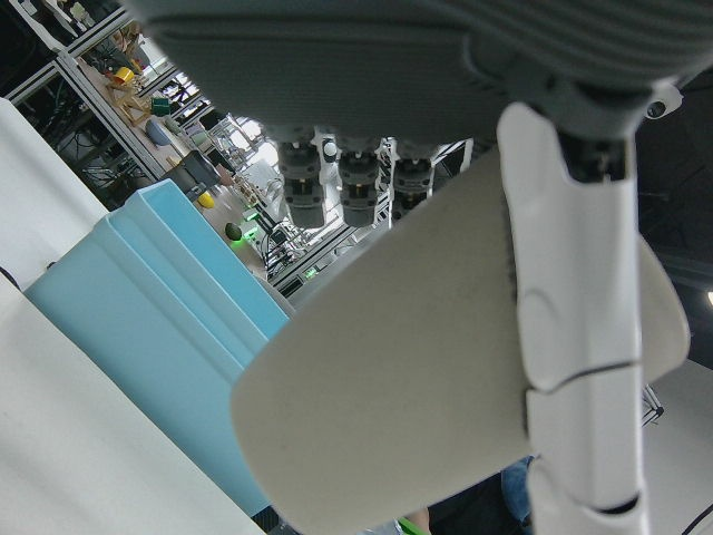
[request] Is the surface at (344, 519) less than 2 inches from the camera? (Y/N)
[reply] N.
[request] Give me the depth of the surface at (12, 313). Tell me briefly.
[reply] Seen from the camera, the surface at (12, 313) lies at a depth of 38.3 centimeters.
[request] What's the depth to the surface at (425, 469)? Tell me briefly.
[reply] The surface at (425, 469) sits 10.8 centimeters from the camera.
